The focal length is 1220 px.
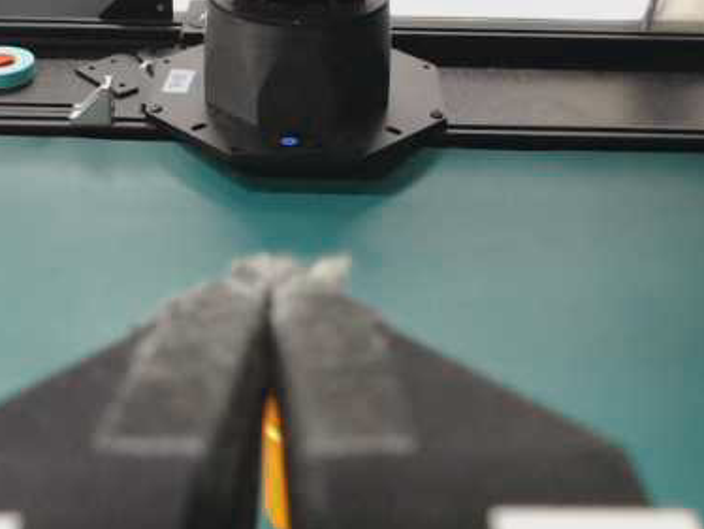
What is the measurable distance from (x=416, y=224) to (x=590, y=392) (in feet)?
0.520

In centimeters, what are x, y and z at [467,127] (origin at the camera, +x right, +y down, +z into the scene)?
(7.3, -8.7, 77.9)

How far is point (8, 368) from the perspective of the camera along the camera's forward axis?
552 mm

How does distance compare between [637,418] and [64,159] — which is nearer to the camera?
[637,418]

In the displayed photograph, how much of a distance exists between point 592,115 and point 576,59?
0.089 metres

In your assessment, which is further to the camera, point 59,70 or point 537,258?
point 59,70

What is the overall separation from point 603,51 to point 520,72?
0.066 m

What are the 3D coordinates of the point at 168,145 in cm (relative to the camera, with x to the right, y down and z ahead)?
(-11.3, -7.3, 74.6)

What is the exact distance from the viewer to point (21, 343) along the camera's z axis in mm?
569

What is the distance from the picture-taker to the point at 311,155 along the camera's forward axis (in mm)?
688

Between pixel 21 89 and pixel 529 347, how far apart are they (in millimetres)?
392

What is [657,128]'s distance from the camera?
79.3 cm

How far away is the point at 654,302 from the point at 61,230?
316 millimetres

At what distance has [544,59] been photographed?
0.884 metres

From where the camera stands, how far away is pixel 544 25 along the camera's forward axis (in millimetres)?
895

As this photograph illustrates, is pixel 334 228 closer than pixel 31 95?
Yes

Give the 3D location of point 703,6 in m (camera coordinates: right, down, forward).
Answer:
(0.288, -0.212, 1.021)

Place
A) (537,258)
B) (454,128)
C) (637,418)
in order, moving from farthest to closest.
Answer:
(454,128) > (537,258) > (637,418)

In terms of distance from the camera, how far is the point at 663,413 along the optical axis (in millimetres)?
565

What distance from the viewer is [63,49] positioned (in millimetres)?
849

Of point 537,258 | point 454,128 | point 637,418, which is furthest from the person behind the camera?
point 454,128

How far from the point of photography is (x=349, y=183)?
2.365 feet

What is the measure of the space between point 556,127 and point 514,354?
0.241m
